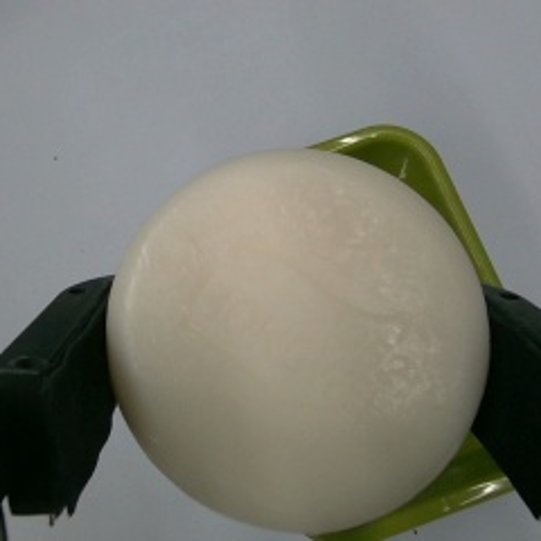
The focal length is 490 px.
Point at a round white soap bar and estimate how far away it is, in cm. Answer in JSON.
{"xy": [298, 325], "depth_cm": 7.2}
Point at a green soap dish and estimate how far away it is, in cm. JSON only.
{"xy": [386, 147], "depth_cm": 18.0}
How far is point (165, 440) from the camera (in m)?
0.07
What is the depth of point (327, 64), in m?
0.23
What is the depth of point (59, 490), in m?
0.07
